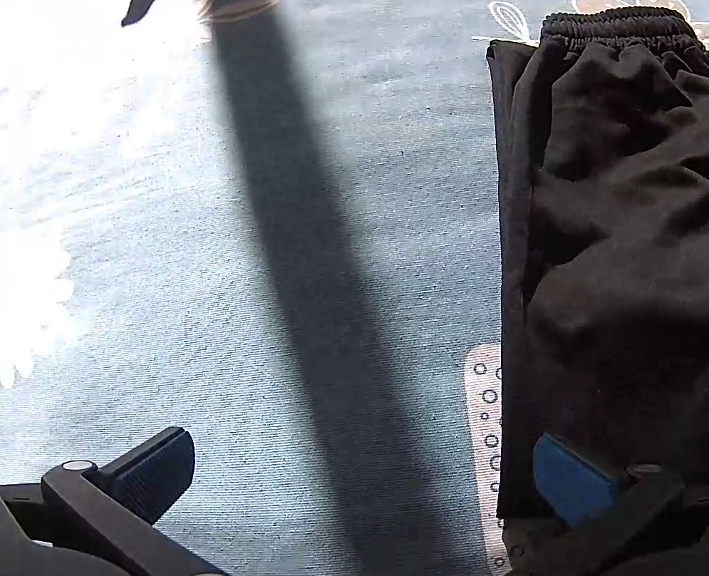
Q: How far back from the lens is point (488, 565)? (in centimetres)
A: In camera coordinates, point (488, 565) has a depth of 25.3 cm.
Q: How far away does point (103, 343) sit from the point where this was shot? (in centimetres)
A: The depth of point (103, 343) is 33.9 cm.
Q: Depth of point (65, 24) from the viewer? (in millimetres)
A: From where the picture was taken, point (65, 24) is about 498 mm away.
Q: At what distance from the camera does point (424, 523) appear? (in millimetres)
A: Along the camera's viewing axis, point (424, 523) is 267 mm out.
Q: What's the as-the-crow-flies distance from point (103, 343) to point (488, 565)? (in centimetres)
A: The Euclidean distance from point (103, 343) to point (488, 565) measures 28.4 cm.
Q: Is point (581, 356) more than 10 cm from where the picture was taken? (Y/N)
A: Y
